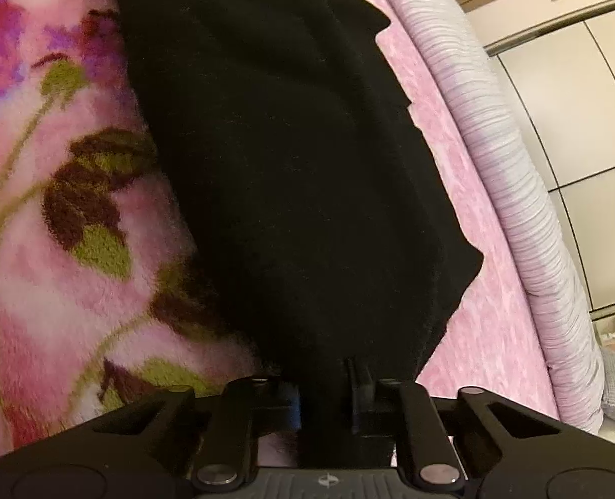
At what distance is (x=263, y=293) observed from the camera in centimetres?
12.8

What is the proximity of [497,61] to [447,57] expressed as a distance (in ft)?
4.400

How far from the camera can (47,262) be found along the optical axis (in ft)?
0.300

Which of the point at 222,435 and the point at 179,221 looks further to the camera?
the point at 179,221

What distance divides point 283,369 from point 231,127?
0.090m

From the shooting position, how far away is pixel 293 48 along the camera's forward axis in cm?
21.5

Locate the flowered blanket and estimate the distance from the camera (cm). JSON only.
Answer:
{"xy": [31, 221], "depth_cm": 9.0}

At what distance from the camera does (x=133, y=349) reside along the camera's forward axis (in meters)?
0.103

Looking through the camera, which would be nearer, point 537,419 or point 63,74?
point 537,419

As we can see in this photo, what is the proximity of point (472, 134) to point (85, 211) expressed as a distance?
85.4 cm

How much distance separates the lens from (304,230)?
0.159m

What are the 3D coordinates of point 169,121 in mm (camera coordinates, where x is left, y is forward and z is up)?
(49, 124, 46)

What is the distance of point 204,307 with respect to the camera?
12.8 centimetres

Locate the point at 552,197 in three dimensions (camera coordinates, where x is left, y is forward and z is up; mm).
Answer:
(-1353, 1775, 319)

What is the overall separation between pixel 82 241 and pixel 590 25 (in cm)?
240.8

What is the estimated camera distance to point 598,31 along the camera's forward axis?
1.351 metres

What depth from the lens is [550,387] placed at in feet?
2.675

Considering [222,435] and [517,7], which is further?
[517,7]

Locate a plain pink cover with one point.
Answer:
[474, 201]
